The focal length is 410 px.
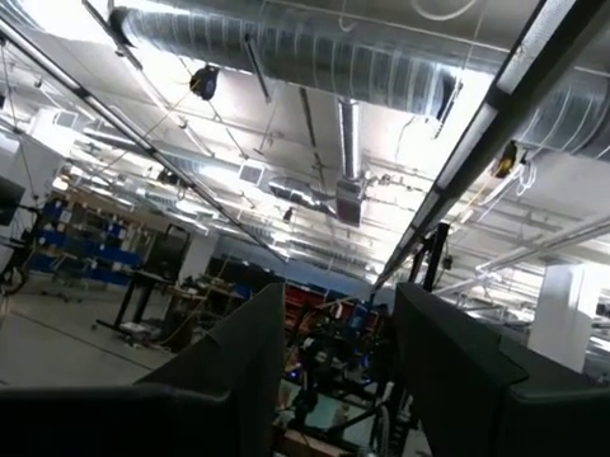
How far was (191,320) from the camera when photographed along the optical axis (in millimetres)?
5807

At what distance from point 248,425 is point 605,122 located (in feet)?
8.936

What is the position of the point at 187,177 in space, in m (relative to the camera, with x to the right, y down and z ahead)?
(-1.676, -0.733, 5.882)

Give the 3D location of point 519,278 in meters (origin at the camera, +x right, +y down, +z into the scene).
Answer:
(2.912, 0.683, 5.540)

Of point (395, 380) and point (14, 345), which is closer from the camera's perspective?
point (395, 380)

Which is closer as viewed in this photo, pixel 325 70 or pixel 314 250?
pixel 325 70

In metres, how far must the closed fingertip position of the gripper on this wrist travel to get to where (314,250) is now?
5.899

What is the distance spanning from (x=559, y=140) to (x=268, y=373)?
2.761m

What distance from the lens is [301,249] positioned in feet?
19.755

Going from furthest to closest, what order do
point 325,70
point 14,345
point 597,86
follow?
point 14,345, point 325,70, point 597,86

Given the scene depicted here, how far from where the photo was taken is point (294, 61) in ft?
8.585

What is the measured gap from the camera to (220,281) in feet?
19.269

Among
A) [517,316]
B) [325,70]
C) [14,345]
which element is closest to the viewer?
[325,70]

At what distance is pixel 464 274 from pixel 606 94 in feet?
12.691

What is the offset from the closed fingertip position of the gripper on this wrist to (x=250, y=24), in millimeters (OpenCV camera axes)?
(-346, -1286, 2445)

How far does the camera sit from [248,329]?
76 mm

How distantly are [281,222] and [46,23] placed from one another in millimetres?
3700

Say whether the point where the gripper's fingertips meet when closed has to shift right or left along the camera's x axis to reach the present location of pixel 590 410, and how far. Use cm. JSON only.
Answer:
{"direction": "right", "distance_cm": 2.0}

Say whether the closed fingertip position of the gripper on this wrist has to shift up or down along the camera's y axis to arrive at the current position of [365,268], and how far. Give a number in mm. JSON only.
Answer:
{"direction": "down", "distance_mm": 551}

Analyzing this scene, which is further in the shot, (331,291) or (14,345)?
(331,291)

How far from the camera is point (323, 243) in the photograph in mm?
5996

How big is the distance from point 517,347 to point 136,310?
653.9 centimetres

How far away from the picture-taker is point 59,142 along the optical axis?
5357 mm

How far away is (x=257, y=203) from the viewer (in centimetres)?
614.6

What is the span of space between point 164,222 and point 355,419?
4886mm

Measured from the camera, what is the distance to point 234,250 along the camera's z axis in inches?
240.37

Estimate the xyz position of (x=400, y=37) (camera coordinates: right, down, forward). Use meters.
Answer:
(0.549, -1.095, 2.349)
